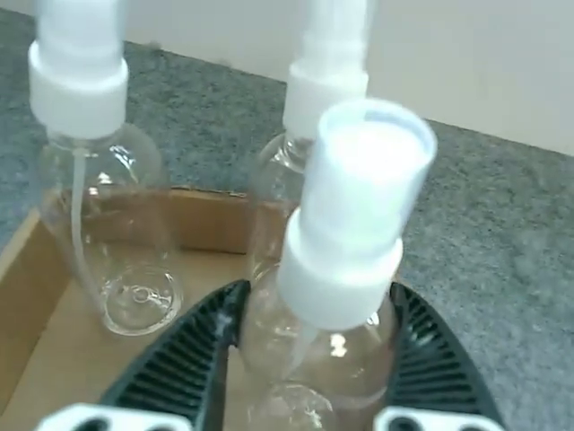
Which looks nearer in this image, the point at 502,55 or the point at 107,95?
the point at 107,95

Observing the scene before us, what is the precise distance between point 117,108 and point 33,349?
122 millimetres

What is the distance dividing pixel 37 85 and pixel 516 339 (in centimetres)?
22.3

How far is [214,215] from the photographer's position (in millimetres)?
198

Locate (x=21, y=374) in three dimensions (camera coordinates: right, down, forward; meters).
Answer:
(-0.111, 0.064, 0.161)

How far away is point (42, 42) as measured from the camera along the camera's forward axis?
9.4 cm

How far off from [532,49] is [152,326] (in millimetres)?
292

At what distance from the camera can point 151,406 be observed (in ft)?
0.257

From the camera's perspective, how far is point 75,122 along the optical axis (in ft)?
0.344

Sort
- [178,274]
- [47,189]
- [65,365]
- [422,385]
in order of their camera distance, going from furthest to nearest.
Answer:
[178,274]
[65,365]
[47,189]
[422,385]

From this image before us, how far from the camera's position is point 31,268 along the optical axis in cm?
16.6

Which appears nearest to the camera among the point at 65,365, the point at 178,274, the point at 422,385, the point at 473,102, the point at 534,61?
the point at 422,385

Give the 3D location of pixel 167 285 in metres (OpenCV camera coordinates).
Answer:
(-0.064, 0.034, 0.200)

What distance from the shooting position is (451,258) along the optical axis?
23.3 centimetres

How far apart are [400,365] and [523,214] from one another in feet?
0.709

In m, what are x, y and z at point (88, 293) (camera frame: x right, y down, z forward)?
(-0.096, 0.035, 0.186)

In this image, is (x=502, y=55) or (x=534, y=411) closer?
(x=534, y=411)

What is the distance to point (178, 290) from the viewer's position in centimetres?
19.9

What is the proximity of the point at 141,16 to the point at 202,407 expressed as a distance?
0.346 m

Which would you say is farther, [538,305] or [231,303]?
[538,305]

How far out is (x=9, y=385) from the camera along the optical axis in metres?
0.154

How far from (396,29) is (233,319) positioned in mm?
261

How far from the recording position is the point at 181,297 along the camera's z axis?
0.646 ft
